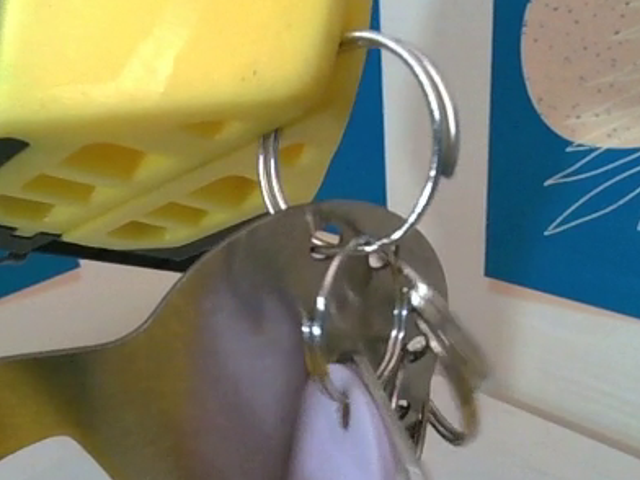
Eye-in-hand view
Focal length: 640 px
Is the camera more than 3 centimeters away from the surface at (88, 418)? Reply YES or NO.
YES
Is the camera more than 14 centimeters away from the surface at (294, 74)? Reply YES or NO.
NO
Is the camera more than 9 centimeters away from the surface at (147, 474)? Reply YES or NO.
NO
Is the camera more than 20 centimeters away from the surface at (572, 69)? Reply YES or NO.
YES
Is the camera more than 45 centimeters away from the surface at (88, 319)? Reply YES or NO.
YES
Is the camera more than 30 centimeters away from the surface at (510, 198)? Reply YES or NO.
YES
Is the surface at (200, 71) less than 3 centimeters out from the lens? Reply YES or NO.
NO
